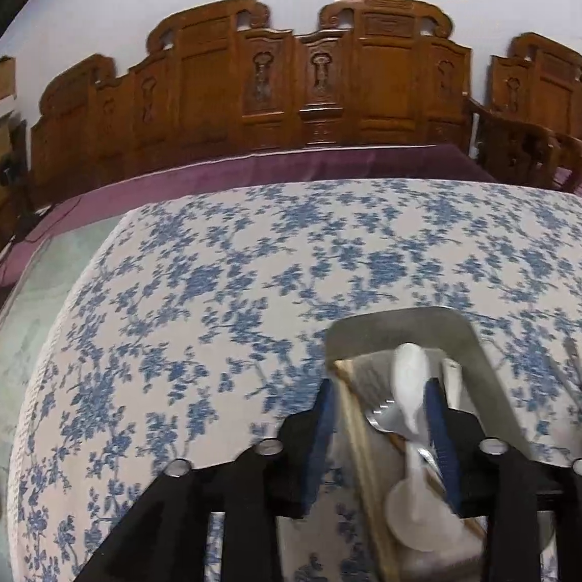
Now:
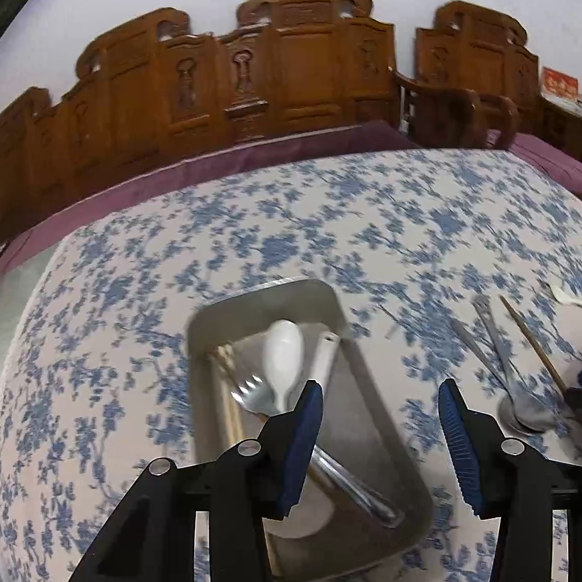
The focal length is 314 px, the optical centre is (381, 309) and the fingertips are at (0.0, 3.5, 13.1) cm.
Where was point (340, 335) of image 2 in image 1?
[461, 364]
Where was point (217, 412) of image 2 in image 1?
[339, 427]
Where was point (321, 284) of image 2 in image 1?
[454, 314]
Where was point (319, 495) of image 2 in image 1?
[447, 512]
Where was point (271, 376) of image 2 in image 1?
[399, 397]
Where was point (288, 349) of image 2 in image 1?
[413, 371]
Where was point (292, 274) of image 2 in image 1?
[404, 296]
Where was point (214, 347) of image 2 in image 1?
[334, 360]
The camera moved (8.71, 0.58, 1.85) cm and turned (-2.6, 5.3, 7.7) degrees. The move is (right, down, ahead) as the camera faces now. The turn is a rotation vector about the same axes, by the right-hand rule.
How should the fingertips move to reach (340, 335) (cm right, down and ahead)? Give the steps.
Same point in image 1: (461, 364)
Lens distortion: small
With the camera's turn undone = (461, 364) rotated by (2.6, -5.3, -7.7) degrees = (436, 340)
Disparity in x = 436 - 340 = 96 px
Pixels from centre = 436 - 381 = 55 px
Depth = (focal length * move right - pixels from centre * move ahead) / disparity = (314 * 8.71 - 55 * 1.85) / 96 = (2734.94 - 101.75) / 96 = 2633.19 / 96 = 27.4 cm
Right of the camera = (x - centre x) * depth / focal length = (340 - 381) * 27.4 / 314 = -3.6 cm
Down from the camera = (y - centre y) * depth / focal length = (335 - 309) * 27.4 / 314 = 2.3 cm
From the fingertips = (right, down, depth) - fingertips = (-3.6, 2.3, 27.4) - (0.0, 3.5, 13.1) = (-3.6, -1.2, 14.3) cm
Between the fingers? no
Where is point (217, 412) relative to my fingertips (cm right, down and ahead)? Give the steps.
Same point in image 1: (339, 427)
Lens distortion: too large to triangulate
Depth ≈ 21.1 cm
Right of the camera ≈ -12.8 cm
Down from the camera ≈ 8.1 cm
From the fingertips = (right, down, depth) - fingertips = (-12.8, 8.1, 21.1) - (0.0, 3.5, 13.1) = (-12.8, 4.6, 8.0) cm
Between the fingers? no
